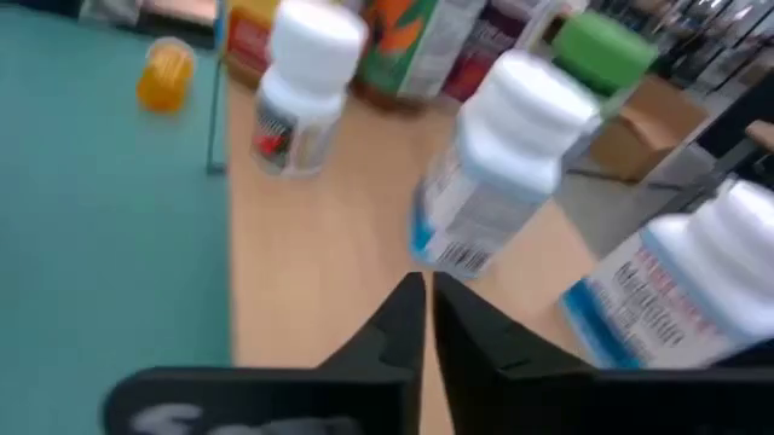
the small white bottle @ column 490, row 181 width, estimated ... 4 cm.
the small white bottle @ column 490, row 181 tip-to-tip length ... 9 cm.
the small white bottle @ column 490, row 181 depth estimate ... 14 cm.
